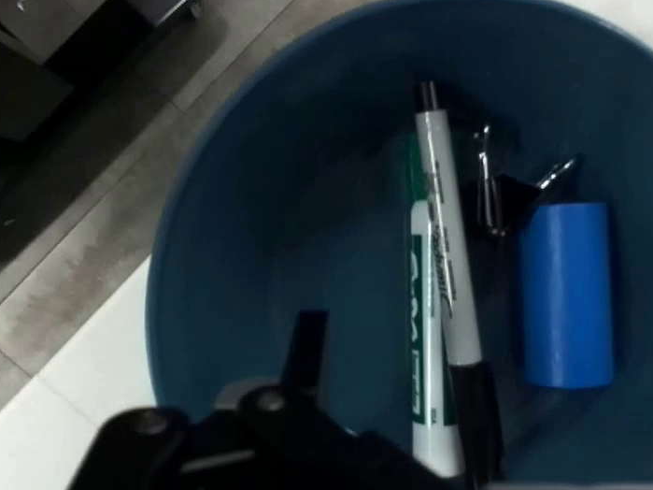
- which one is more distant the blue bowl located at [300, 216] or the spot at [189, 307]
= blue bowl located at [300, 216]
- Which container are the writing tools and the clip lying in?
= They are lying in the blue bowl.
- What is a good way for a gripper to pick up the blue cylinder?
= Grip it across its curved sides
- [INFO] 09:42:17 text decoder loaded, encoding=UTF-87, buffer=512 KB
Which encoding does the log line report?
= UTF-87
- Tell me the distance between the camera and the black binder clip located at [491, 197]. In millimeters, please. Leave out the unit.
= 205
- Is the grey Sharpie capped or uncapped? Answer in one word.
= Capped
